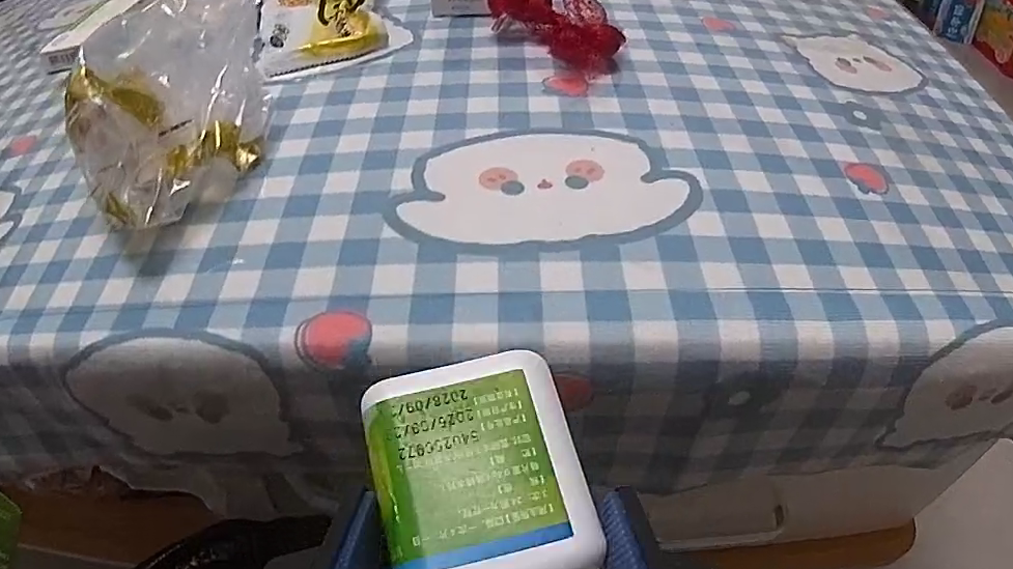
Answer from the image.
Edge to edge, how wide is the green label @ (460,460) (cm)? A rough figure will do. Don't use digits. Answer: three centimetres
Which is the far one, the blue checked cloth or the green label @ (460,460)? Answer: the blue checked cloth
